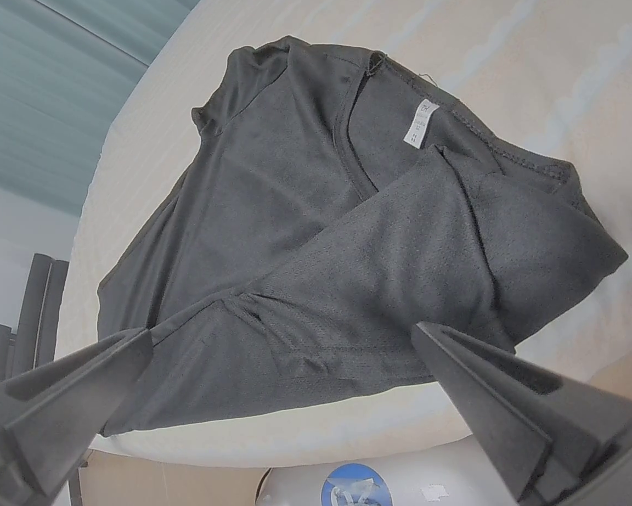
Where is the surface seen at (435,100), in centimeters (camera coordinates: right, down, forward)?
(8.3, -9.6, 16.5)

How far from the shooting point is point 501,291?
12.6cm

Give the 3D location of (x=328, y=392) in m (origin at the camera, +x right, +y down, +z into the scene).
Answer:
(0.009, 0.084, 0.169)

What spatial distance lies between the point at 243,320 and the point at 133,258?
29.9 centimetres

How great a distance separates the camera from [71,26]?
0.843 m

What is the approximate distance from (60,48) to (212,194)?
1764 millimetres

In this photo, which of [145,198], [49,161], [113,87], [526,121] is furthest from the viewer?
[49,161]

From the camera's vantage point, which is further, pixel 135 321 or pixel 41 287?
pixel 41 287

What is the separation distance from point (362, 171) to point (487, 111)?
92 millimetres

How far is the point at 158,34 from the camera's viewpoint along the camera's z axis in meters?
1.119

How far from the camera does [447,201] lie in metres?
0.143

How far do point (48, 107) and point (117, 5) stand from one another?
0.842 m

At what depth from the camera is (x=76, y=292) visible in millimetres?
658

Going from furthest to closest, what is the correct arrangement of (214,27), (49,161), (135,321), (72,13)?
(49,161) → (72,13) → (214,27) → (135,321)

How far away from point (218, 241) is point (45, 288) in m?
2.425

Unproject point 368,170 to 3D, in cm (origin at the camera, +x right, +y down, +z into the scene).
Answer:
(3.9, -5.7, 19.6)

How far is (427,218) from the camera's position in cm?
14.8

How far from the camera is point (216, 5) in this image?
61.3 cm

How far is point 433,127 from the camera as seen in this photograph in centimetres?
16.3

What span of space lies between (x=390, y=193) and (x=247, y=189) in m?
0.147

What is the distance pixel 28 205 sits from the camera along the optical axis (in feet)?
5.425

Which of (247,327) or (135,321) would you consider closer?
(247,327)

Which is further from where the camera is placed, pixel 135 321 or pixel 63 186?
pixel 63 186
